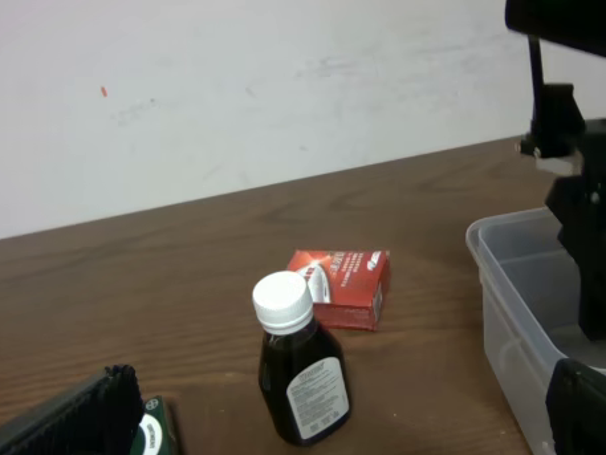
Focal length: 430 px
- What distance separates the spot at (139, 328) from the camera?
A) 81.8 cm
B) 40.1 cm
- B
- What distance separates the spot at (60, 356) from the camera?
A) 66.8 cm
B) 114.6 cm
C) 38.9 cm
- C
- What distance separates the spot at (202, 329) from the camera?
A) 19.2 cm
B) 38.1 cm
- B
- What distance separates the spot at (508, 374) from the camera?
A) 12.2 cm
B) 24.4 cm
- B
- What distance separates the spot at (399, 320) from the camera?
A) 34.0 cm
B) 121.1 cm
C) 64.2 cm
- A
